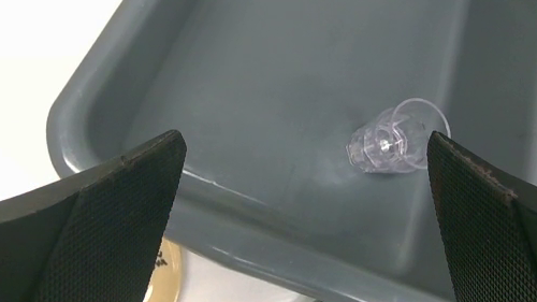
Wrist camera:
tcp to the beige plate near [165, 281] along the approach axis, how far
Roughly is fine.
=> 0.02 m.
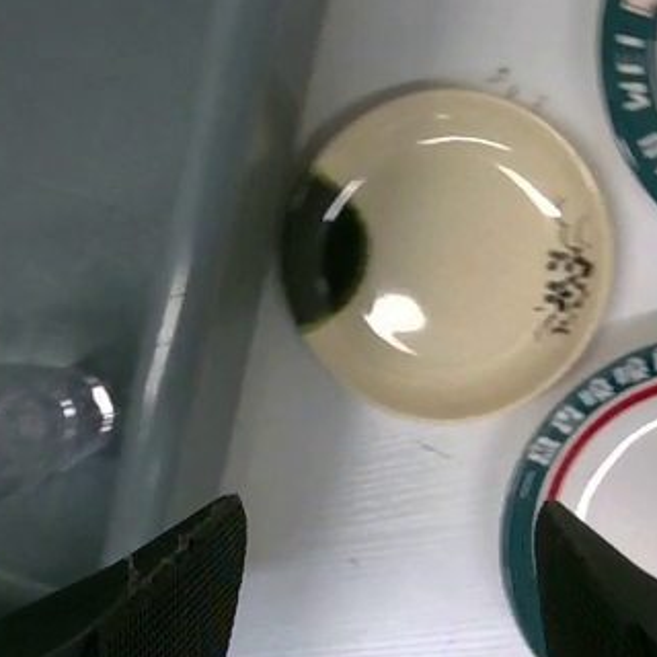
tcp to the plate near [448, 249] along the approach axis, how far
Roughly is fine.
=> 0.22 m.
